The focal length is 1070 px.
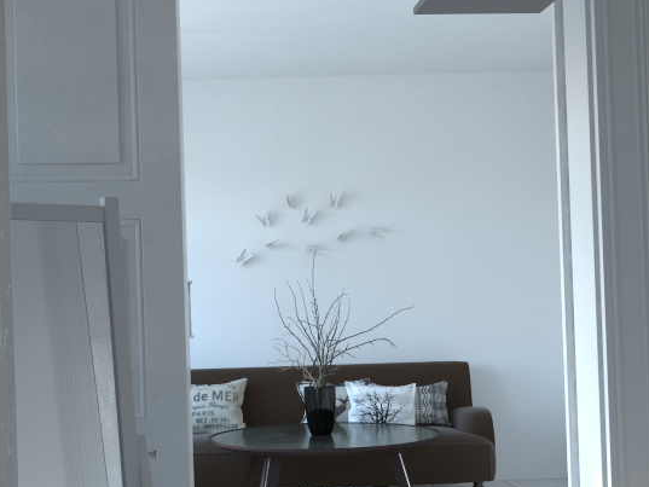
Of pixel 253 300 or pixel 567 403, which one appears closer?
pixel 567 403

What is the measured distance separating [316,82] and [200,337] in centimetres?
192

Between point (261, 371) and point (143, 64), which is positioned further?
point (261, 371)

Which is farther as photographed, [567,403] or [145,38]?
[567,403]

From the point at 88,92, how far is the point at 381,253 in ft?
14.4

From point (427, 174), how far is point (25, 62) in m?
4.60

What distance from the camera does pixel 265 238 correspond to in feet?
24.1

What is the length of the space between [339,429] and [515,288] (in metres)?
1.90

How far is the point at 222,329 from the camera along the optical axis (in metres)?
7.27

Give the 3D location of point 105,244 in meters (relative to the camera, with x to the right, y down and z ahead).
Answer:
(-0.54, 0.00, 2.64)

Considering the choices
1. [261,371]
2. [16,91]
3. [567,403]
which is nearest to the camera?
[16,91]

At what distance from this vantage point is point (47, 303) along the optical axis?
2505 mm

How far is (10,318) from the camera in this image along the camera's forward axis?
59cm

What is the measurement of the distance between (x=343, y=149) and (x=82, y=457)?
5114mm

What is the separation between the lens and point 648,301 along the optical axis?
3.40 meters

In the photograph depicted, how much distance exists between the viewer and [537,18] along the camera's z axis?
20.5 ft

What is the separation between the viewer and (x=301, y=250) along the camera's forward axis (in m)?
7.35

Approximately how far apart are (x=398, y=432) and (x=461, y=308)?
159 centimetres

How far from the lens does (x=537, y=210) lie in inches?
296

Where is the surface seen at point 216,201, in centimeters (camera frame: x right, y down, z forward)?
(-74, -29, 732)

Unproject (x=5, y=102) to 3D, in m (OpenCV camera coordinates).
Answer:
(-0.18, -0.08, 0.60)

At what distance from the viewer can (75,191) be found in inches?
125

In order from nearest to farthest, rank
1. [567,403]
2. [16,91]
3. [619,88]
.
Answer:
[16,91]
[619,88]
[567,403]
